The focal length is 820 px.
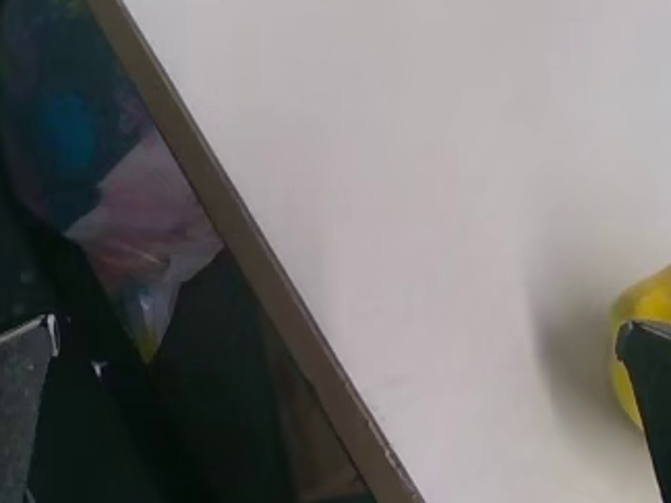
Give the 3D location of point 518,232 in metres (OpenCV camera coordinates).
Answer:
(0.049, -0.005, 0.226)

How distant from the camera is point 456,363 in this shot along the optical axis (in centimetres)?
19.9

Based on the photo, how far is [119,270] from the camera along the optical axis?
2.918ft

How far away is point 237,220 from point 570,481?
10.2 centimetres

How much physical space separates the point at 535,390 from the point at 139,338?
766 millimetres

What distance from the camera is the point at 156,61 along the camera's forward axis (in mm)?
222

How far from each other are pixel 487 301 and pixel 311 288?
0.152 feet

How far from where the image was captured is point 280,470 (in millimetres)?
894

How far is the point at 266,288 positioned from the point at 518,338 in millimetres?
65

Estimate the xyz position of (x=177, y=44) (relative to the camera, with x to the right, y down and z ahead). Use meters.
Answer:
(-0.044, -0.057, 0.228)

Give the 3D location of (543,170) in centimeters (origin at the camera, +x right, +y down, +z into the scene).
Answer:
(5.9, -2.3, 24.1)

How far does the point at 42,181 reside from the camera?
80.0cm

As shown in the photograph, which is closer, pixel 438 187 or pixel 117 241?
pixel 438 187

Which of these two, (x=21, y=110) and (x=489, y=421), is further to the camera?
(x=21, y=110)

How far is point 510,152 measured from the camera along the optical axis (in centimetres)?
24.1

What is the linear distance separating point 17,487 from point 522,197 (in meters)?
0.176

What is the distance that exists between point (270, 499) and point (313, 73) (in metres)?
0.721

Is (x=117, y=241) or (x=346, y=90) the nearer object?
(x=346, y=90)

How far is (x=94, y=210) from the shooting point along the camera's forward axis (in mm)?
794

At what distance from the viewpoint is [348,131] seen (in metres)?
0.229

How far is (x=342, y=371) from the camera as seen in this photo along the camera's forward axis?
0.623 feet
